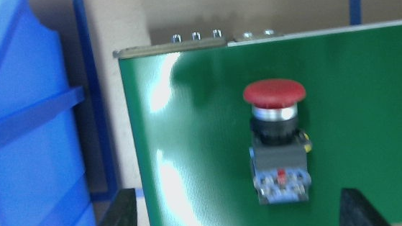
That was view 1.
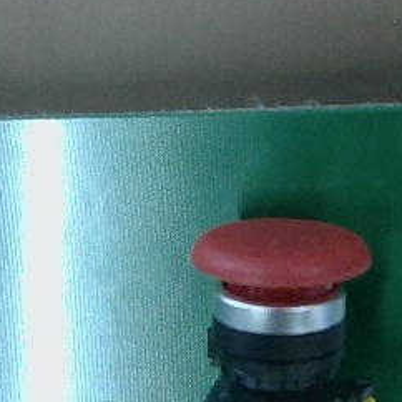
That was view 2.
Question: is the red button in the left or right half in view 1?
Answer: right

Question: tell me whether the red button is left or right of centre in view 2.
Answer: right

